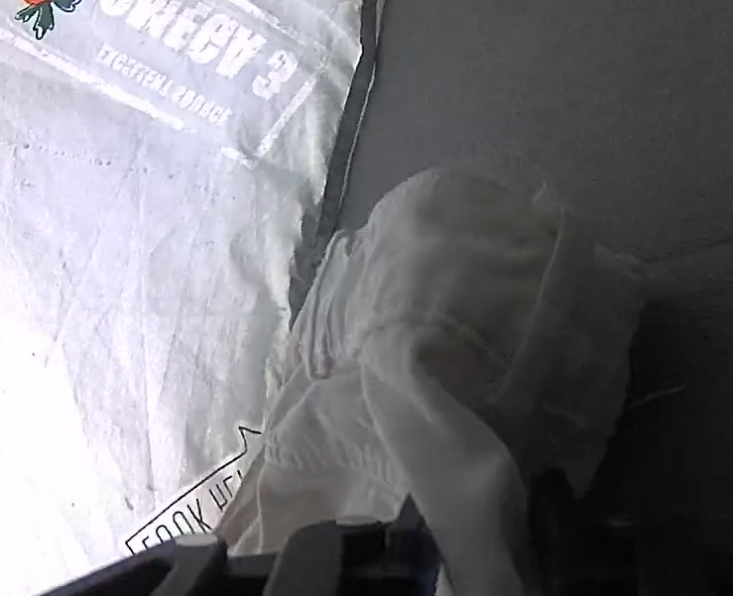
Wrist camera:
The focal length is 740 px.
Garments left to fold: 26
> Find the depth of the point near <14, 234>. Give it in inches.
roughly 15.6 inches
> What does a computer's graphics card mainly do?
It mainly does the processing needed to draw images on a screen.
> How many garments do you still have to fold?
I still have 26 garments to fold.
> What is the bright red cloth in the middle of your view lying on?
The cloth in the middle is whitish rather than red, and it lies on a dark grey surface.
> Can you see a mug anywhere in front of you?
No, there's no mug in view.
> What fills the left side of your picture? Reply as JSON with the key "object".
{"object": "pale sheet with printed lettering"}
